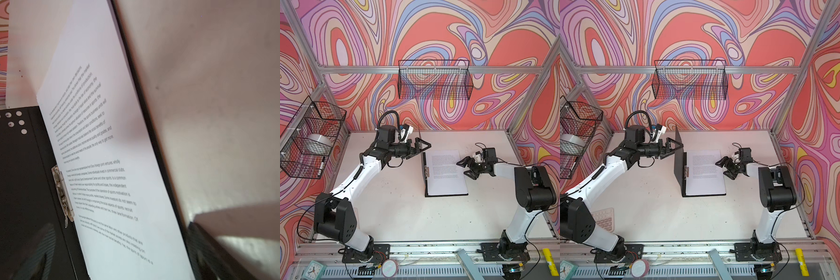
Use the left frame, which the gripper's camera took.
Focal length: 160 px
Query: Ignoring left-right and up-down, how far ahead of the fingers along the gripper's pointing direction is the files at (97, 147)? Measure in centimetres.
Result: 7.5 cm
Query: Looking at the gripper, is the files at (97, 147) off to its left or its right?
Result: left
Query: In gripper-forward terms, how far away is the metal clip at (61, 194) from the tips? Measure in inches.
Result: 5.2 in
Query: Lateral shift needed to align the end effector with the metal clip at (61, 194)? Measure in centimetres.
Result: 8.9 cm left
